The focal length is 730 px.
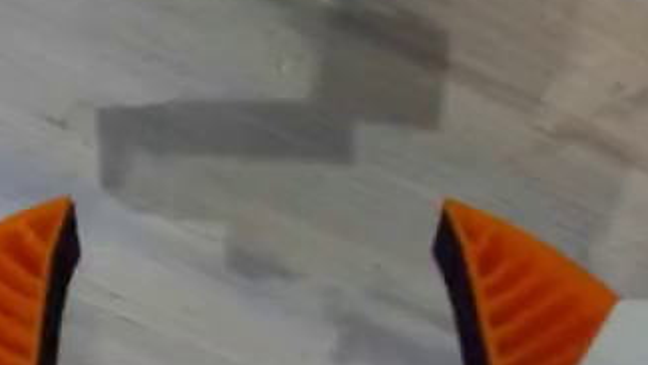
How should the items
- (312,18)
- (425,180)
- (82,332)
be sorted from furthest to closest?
(82,332) > (425,180) > (312,18)

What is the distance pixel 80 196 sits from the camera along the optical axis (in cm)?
27.0

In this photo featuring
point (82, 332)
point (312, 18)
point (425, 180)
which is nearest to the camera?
point (312, 18)

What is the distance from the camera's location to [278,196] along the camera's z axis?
271mm

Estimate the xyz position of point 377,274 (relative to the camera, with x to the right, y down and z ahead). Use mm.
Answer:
(20, 36, 284)

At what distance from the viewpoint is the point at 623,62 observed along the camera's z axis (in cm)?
25.4

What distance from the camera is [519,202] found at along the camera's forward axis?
273 millimetres

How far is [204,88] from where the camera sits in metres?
0.254

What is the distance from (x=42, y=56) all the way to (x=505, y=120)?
0.534 feet

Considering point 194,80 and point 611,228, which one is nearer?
point 194,80

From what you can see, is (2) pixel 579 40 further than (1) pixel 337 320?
No

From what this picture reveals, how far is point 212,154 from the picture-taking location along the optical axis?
264 millimetres

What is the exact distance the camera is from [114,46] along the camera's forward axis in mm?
248

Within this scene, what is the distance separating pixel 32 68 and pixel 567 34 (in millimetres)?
182

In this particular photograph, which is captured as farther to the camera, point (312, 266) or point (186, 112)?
point (312, 266)

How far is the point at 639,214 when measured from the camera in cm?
27.6

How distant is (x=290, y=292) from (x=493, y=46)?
0.386 ft

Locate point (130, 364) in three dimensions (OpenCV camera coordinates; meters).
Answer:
(-0.082, 0.077, 0.300)

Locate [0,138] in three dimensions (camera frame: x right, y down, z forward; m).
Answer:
(-0.120, -0.016, 0.260)

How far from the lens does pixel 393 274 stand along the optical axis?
0.933 ft

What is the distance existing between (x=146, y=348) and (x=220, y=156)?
92 millimetres

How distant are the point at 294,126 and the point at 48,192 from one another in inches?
3.82

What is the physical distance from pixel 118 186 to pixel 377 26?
11.1 centimetres
